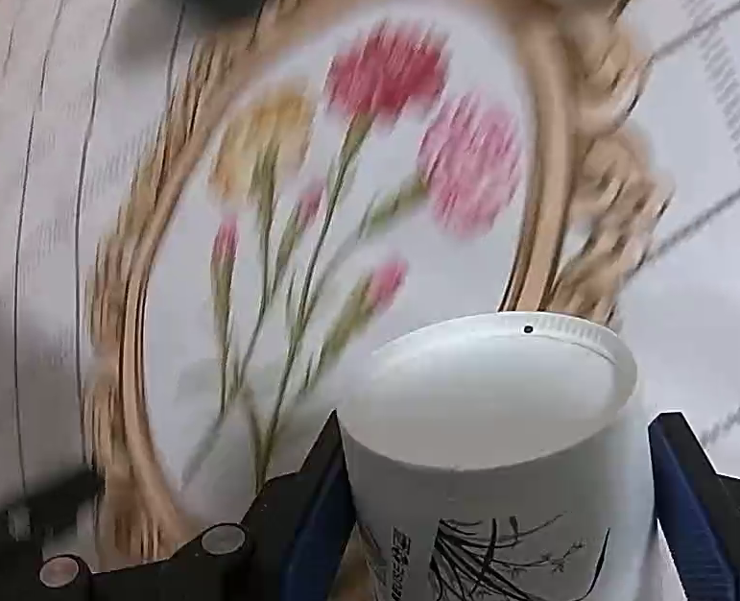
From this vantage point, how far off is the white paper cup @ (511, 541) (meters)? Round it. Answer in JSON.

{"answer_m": 0.08}

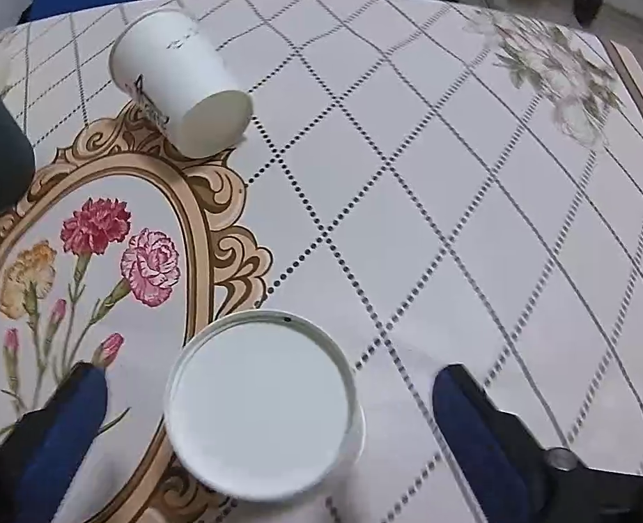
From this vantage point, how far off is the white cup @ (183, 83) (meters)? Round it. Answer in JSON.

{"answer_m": 0.17}

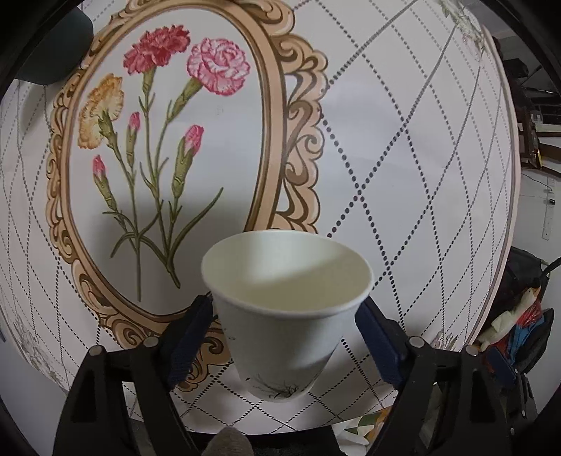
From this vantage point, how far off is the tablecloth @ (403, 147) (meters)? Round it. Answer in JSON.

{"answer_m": 0.11}

